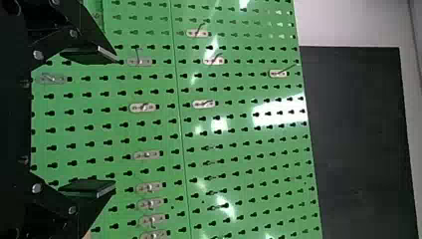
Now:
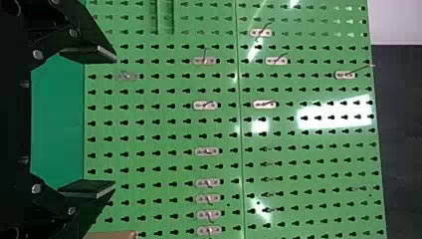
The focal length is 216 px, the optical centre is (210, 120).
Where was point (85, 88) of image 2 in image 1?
out of view
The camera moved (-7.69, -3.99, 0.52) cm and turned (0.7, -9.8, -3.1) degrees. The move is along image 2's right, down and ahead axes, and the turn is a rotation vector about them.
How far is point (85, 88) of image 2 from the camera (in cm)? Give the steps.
Match in image 1: out of view, so can't triangulate
Estimated depth ~ 67.5 cm
